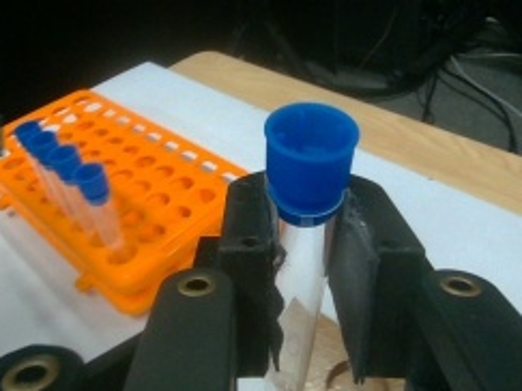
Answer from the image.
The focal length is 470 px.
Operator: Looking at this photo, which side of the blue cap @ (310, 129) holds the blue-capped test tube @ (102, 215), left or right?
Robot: Left
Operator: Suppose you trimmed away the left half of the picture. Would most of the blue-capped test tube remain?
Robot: No
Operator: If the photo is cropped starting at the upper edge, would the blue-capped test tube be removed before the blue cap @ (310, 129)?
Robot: No
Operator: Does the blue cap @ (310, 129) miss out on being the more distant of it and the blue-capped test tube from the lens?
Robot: Yes
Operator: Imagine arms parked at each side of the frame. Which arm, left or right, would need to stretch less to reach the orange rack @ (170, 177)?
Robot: Left
